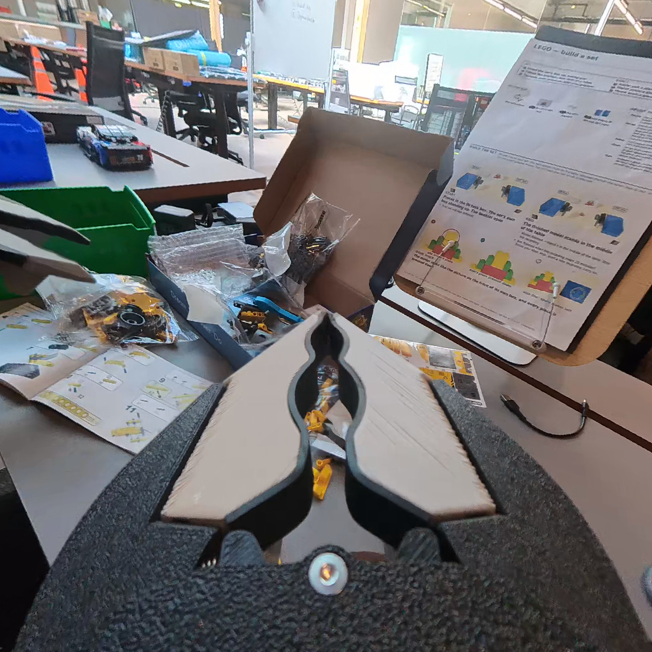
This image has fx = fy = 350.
* **greater camera distance (point (x=234, y=338), point (x=301, y=150)):** Point (x=301, y=150)
* **depth reading for point (x=0, y=404):** 39.6 cm
* **which nearer point (x=400, y=310) or point (x=167, y=333):** Point (x=167, y=333)
* **point (x=587, y=80) camera range:** 54.5 cm
* **viewer distance to point (x=124, y=212):** 74.8 cm
